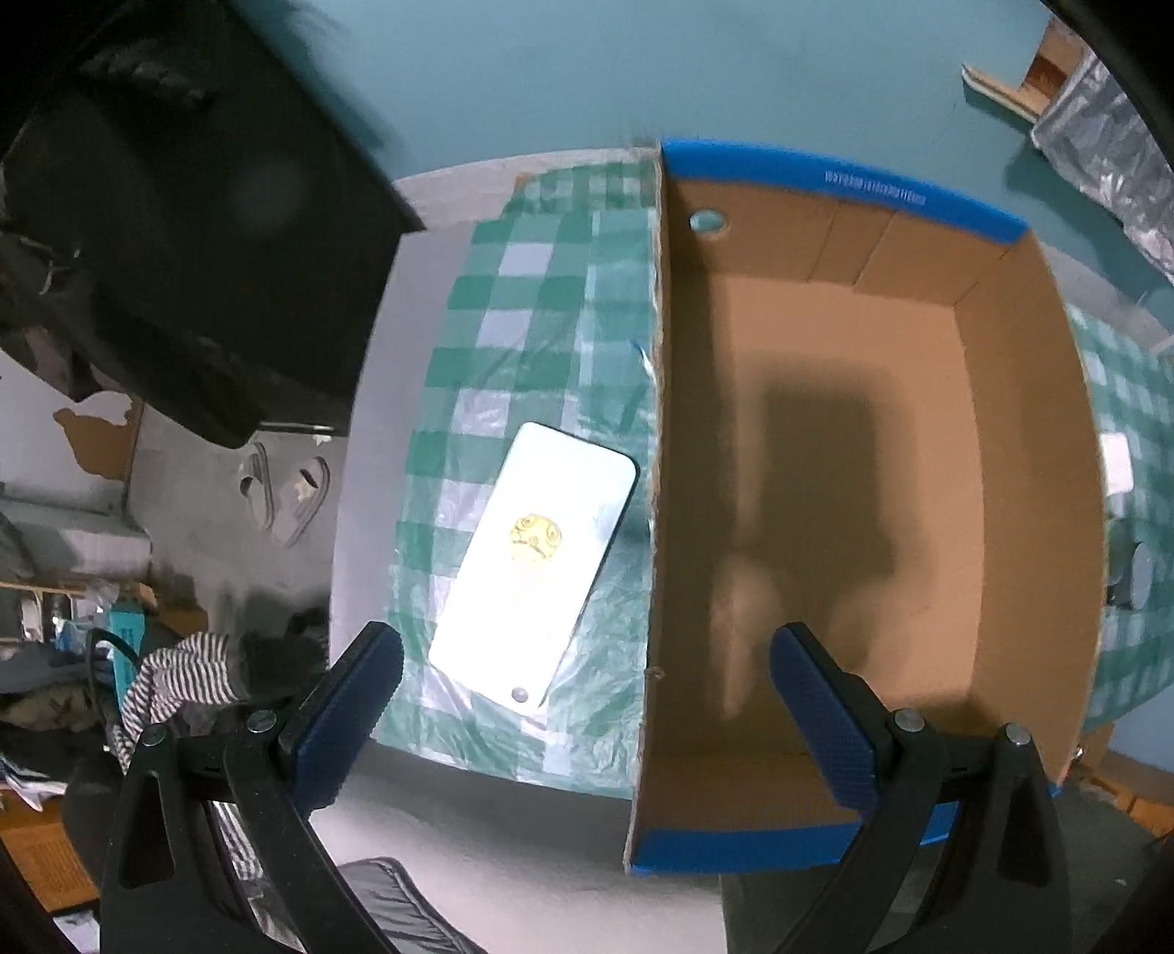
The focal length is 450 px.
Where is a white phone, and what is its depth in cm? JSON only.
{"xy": [536, 573], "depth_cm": 25.1}
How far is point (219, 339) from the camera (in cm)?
43.6
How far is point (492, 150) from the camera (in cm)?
63.8
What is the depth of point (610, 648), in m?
0.242
